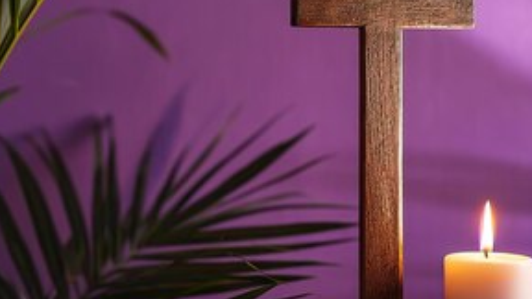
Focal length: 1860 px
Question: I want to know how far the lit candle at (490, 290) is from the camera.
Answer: Around 39.5 inches

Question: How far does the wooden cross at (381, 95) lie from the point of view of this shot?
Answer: Around 40.7 inches

